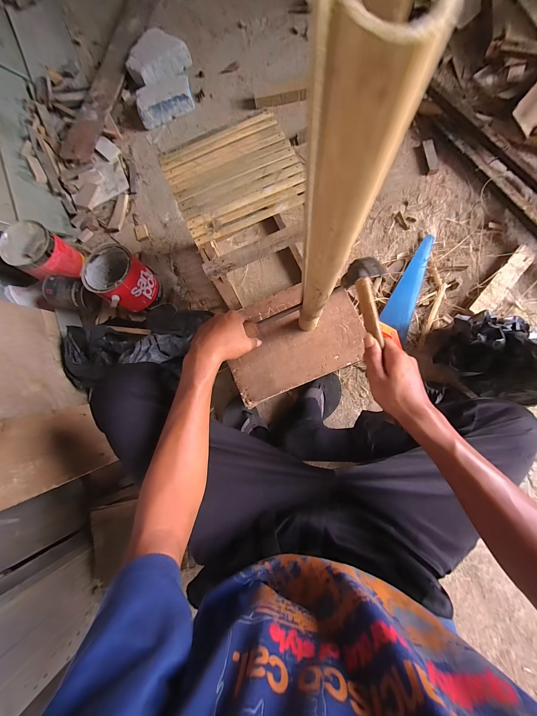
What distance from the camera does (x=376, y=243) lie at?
0.796m

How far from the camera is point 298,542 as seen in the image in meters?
0.363

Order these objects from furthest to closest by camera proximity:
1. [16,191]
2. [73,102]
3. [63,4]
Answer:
[63,4] → [73,102] → [16,191]

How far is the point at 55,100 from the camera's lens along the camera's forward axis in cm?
103.8

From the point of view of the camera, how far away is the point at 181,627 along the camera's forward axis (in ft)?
0.731

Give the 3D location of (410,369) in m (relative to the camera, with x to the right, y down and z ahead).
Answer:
(0.193, 0.016, 0.345)

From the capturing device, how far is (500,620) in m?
0.638

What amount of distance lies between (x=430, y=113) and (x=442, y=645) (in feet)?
4.062

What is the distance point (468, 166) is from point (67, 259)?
1304 mm

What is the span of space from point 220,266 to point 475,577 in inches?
38.85

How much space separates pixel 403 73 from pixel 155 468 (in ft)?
1.292

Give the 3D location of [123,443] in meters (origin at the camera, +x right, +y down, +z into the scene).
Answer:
(-0.217, 0.128, 0.380)

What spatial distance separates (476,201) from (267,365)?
83.5 cm

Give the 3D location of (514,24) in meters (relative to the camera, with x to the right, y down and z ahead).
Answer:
(0.753, -1.021, 0.778)

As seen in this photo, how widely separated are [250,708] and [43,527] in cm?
75.2

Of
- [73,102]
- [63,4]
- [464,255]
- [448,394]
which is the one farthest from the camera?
[63,4]

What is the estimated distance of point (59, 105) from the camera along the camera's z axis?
1.025 metres

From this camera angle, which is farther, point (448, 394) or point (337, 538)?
point (448, 394)

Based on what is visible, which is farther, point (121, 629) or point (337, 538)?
point (337, 538)

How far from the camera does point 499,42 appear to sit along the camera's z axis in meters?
0.753

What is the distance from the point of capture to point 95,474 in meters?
0.751

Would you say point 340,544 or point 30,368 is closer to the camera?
point 340,544

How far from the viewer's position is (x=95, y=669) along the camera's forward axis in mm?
185
